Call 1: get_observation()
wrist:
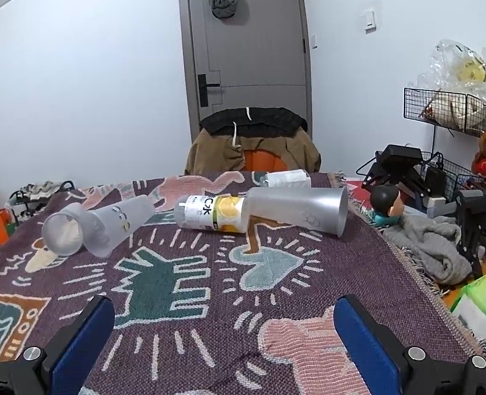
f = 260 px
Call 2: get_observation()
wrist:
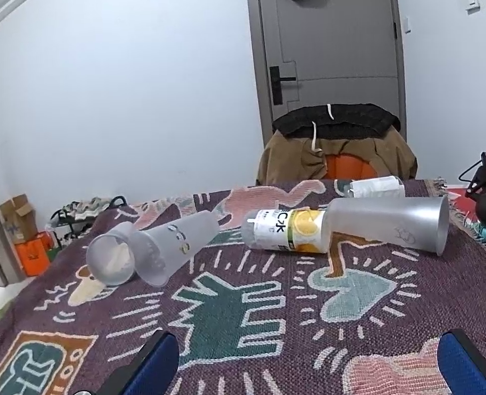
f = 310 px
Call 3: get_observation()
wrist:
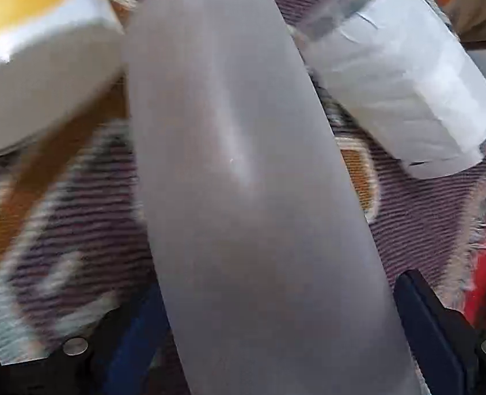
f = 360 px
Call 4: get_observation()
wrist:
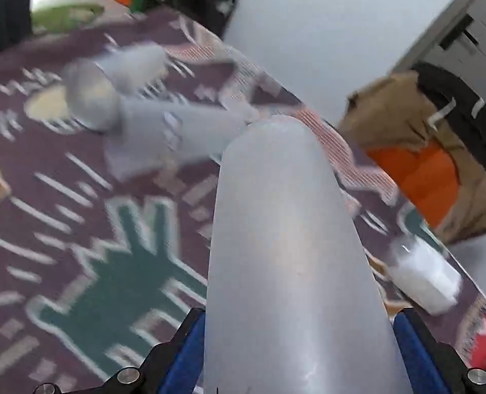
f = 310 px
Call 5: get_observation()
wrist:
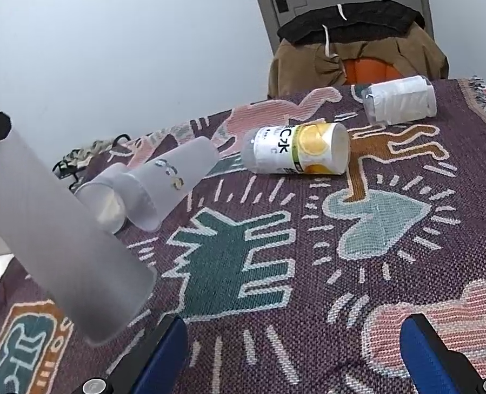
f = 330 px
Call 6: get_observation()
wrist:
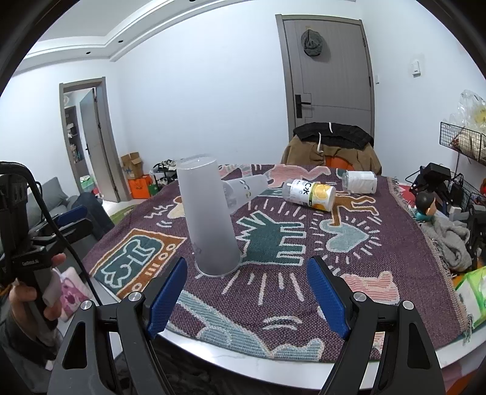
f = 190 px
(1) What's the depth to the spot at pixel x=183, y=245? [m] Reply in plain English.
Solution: 0.37 meters from the camera.
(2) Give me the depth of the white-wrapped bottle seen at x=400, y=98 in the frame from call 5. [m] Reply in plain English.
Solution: It's about 0.42 meters away.
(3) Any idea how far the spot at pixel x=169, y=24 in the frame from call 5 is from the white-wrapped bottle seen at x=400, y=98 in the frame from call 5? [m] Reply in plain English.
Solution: About 1.63 meters, straight-line.
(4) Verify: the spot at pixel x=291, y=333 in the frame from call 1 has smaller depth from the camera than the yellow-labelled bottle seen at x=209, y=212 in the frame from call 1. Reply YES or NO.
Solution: YES.
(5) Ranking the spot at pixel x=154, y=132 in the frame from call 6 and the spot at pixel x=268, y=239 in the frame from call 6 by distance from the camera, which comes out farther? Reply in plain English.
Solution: That would be the spot at pixel x=154, y=132 in the frame from call 6.
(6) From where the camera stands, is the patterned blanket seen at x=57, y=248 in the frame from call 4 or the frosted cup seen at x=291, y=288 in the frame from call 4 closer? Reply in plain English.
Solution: It looks like the frosted cup is nearer.
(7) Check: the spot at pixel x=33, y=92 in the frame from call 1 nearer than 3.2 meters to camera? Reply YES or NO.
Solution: YES.
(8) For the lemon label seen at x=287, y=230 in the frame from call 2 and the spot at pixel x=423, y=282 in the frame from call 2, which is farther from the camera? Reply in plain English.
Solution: Probably the lemon label seen at x=287, y=230 in the frame from call 2.
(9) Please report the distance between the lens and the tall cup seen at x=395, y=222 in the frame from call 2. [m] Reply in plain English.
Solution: I'd estimate 0.40 meters.
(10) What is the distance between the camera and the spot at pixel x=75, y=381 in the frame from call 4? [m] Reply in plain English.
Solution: Looks like 0.19 meters.
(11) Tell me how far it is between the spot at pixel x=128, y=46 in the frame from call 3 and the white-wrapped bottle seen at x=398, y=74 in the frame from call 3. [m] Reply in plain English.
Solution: About 0.11 meters apart.
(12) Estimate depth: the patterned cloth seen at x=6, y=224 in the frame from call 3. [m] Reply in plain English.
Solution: It's roughly 0.11 meters from the lens.
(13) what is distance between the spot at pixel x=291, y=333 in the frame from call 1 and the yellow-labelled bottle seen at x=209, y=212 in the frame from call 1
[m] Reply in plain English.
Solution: Somewhere around 0.25 meters.
